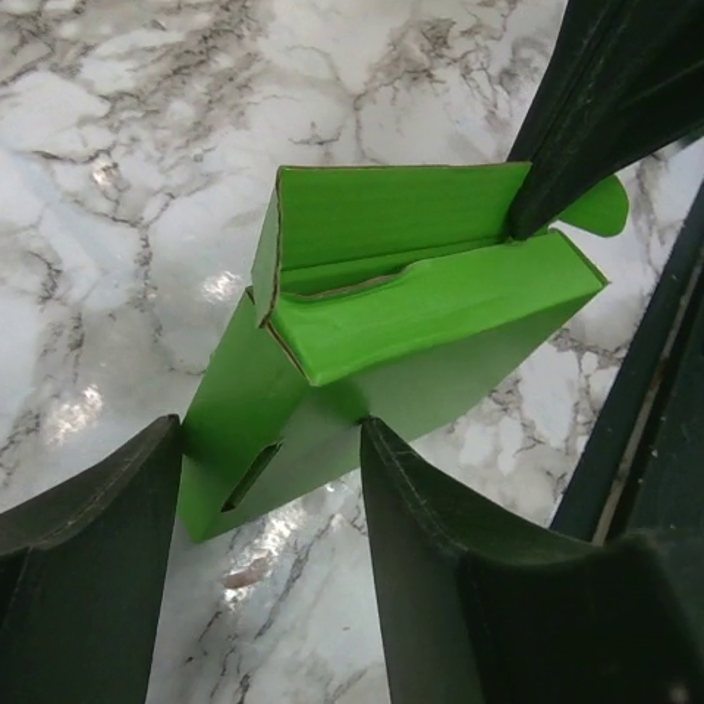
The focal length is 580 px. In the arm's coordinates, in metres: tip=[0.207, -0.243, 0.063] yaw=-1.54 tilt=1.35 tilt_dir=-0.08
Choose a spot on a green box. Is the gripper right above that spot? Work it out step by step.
Green box: at (387, 307)
Where the gripper would land: (271, 431)
Error right in the picture: about 0.010 m
Error up in the picture: about 0.017 m
Picture right, in the arm's axes = (cos(yaw), sin(yaw)) = (cos(-1.54), sin(-1.54)) = (0.031, -1.000)
Picture up, in the arm's axes = (-sin(yaw), cos(yaw)) = (1.000, 0.031)
Move = error right * picture right + error up * picture up = 0.010 * (0.031, -1.000) + 0.017 * (1.000, 0.031) = (0.017, -0.009) m
Goal = tip + move = (0.207, -0.243) + (0.017, -0.009) = (0.224, -0.252) m
Distance to move = sqrt(0.017^2 + (-0.009)^2) = 0.019 m
Lined up (within 0.02 m)? 0.019 < 0.02, so yes
